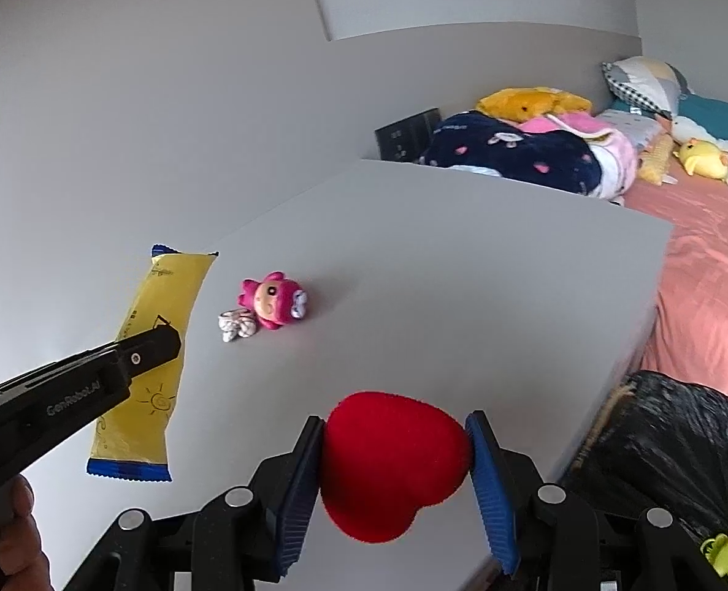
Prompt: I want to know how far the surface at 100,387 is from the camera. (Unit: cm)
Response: 10.3 cm.

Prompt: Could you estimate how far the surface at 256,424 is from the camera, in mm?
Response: 235 mm.

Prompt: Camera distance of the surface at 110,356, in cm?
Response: 11.4 cm.

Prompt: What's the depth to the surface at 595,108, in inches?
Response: 49.0 in.

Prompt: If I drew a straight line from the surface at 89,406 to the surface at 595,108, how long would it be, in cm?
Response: 178.4 cm.

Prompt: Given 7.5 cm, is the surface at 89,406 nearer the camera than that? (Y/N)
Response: N.

